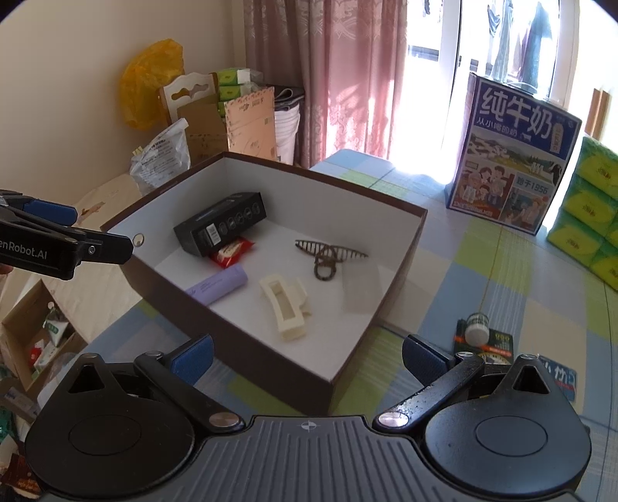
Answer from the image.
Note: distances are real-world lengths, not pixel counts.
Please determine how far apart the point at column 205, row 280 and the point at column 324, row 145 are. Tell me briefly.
Roughly 146.2 cm in a straight line.

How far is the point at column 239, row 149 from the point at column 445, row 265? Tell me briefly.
About 100.4 cm, straight-line.

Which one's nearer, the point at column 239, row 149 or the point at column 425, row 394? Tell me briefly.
Closer: the point at column 425, row 394

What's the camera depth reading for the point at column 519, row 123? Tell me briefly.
35.8 cm from the camera.

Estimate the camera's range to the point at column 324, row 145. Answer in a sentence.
It's roughly 160.9 cm from the lens.

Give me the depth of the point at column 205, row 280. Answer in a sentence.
Its depth is about 36.7 cm.

